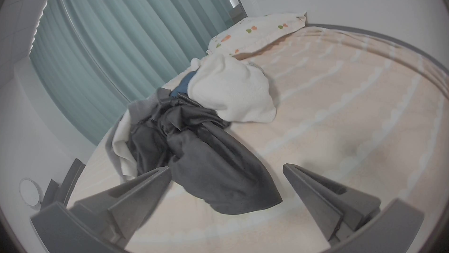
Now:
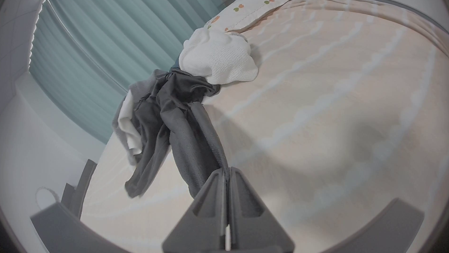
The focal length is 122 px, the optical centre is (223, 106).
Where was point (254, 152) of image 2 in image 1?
[273, 214]
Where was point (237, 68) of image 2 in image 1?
[255, 110]
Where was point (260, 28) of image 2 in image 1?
[273, 55]
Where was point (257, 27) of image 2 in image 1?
[269, 53]
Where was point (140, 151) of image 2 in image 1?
[134, 177]
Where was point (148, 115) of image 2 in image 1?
[147, 143]
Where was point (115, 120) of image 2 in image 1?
[109, 142]
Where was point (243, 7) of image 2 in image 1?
[256, 29]
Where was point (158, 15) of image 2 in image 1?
[165, 23]
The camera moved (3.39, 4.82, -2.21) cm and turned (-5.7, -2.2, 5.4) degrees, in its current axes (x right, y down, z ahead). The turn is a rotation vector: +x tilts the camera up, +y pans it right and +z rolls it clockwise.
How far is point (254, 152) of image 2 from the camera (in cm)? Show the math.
Match in image 1: (273, 214)
Lens distortion: too large to triangulate
Depth: about 13.0 cm
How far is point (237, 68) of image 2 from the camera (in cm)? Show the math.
Match in image 1: (255, 110)
Lens distortion: small
Without the rotation = (255, 110) rotated by (5.7, 2.2, -5.4) degrees = (260, 95)
Disparity in y = 95 - 68 = 27 px
Pixels from centre = 95 - 106 = -11 px
Depth = (focal length * move down - pixels from centre * move ahead) / disparity = (122 * 4.82 - (-11) * (-2.21)) / 27 = (588.04 - 24.31) / 27 = 563.73 / 27 = 20.9 cm
